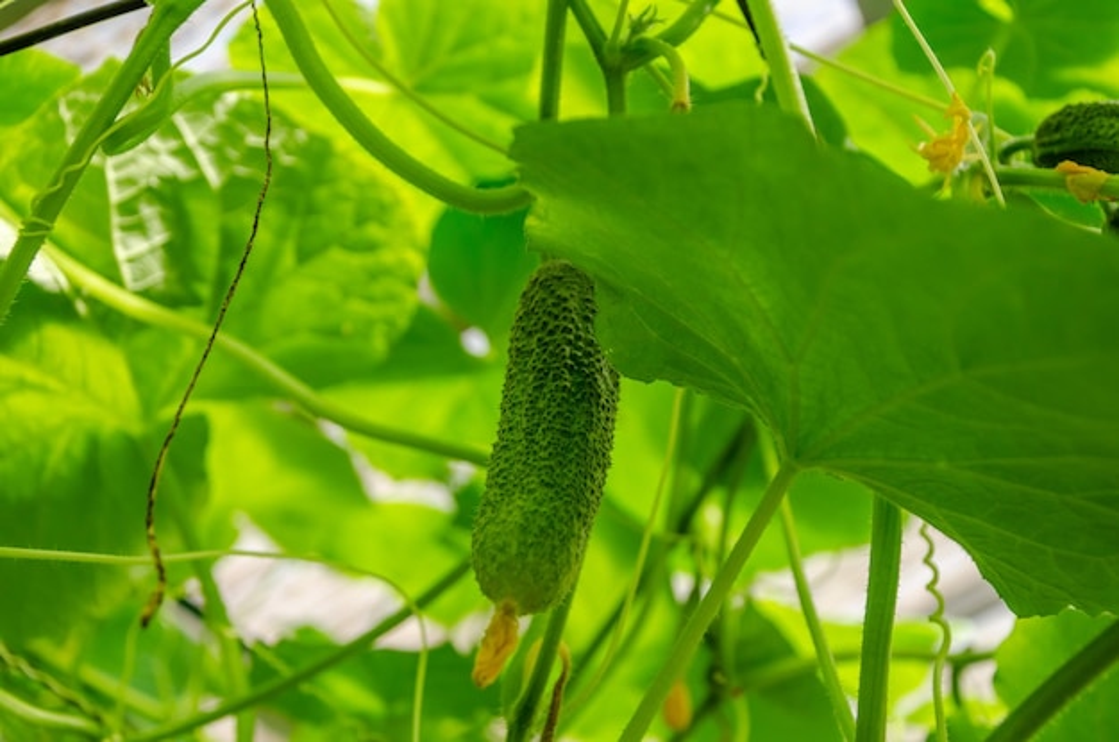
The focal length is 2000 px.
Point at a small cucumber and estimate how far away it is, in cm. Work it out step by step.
Position in the image: (547, 447)
Edge pixels: (522, 612), (572, 265)
Size in pixels = √((572 − 522)² + (612 − 265)²) = 351 px
Real size ≈ 9.5 cm
Distance from the camera = focal length × real size / size in pixels = 2000 × 9.5 / 351 = 54.1 cm
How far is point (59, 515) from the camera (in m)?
0.76
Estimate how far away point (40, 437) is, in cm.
75.7
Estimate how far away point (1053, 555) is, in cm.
56.6
